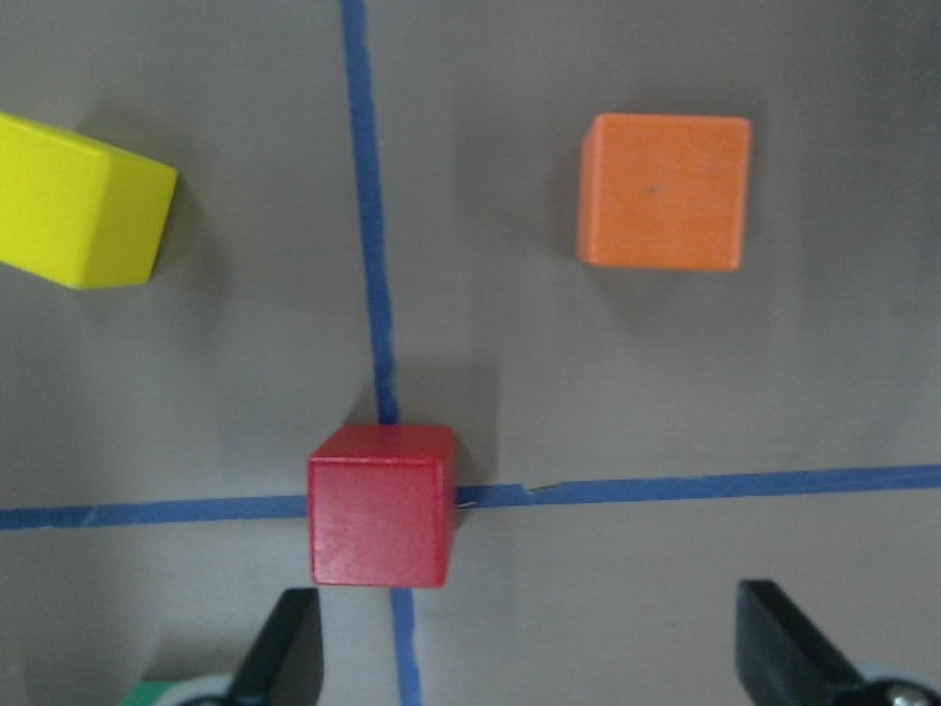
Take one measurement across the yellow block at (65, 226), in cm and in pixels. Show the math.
Real span ≈ 5.1 cm
Endpoints: (51, 279), (90, 139)
Span in pixels = √((90 − 51)² + (279 − 139)²) = 145 px
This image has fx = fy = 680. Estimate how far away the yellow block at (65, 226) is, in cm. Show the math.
Distance from the camera = focal length × real span / span in pixels = 680 × 5.1 / 145 = 23.9 cm
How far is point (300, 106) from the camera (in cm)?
27.3
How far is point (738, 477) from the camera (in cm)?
28.4
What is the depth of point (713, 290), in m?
0.274
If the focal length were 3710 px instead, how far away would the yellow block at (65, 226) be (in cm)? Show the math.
Distance from the camera = focal length × real span / span in pixels = 3710 × 5.1 / 145 = 130.5 cm
